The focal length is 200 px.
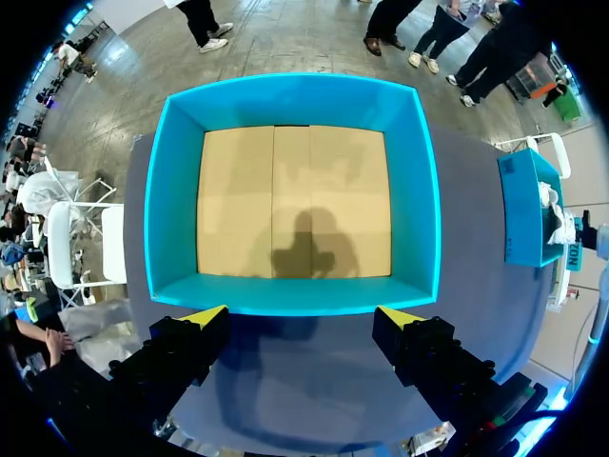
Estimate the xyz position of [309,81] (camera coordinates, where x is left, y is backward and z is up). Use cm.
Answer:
(-0.9, -21.7, 20.6)

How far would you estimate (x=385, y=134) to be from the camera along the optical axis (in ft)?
1.08

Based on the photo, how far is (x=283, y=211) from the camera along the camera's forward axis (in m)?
0.34

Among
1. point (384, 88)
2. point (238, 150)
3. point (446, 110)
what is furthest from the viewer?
point (446, 110)

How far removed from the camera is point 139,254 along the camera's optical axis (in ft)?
1.11

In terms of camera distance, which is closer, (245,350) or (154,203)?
(154,203)

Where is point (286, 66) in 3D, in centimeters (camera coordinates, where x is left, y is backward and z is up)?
(10.9, -101.4, 113.2)

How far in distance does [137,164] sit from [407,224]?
579mm

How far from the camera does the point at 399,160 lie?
29.2cm

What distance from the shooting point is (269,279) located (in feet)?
1.08

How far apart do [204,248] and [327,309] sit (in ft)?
0.83

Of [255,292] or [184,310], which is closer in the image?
[255,292]

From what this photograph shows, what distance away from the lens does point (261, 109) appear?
28.5cm

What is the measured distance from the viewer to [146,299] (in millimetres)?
340

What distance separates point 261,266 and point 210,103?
288 mm

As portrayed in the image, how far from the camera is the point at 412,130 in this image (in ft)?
0.76

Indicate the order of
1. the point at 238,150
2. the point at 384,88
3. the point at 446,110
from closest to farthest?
the point at 384,88 < the point at 238,150 < the point at 446,110

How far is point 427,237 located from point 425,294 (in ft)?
0.24

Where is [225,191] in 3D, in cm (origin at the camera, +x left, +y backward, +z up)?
(13.8, -33.8, 7.4)

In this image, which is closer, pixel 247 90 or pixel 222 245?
pixel 247 90

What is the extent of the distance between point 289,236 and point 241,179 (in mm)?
134

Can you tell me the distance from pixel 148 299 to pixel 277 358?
1.033 ft

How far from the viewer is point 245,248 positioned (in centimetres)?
33.8
